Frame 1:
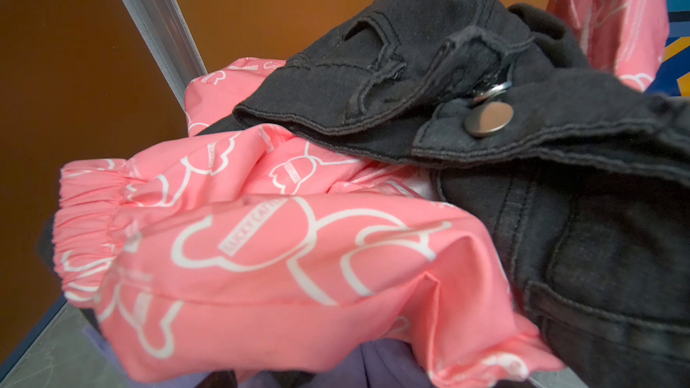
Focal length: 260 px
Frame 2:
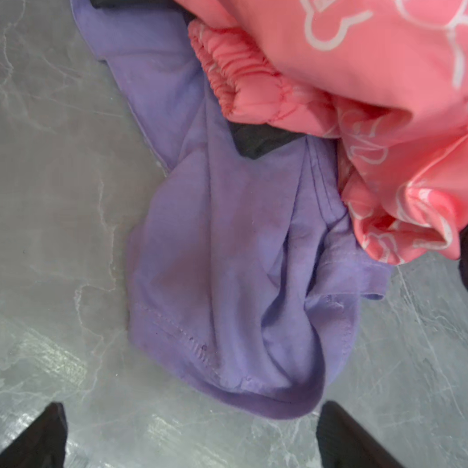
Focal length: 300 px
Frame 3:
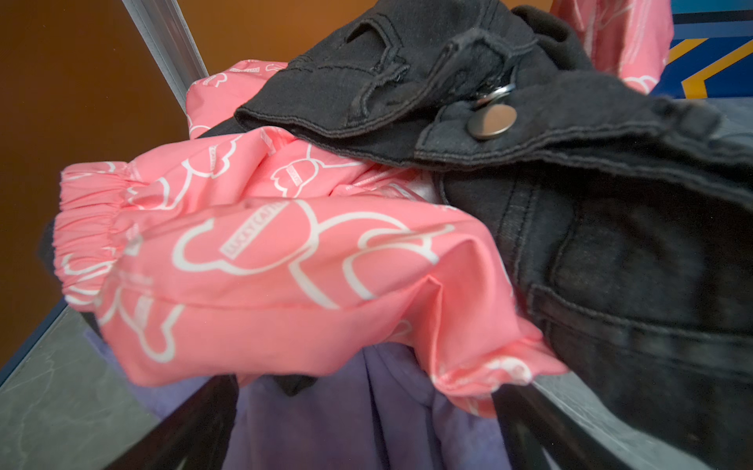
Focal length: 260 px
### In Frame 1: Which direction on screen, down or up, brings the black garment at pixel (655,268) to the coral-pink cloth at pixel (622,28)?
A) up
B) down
A

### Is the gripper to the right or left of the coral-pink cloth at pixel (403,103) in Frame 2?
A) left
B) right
A

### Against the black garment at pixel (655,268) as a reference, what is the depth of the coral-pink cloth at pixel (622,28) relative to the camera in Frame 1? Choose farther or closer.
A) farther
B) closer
A

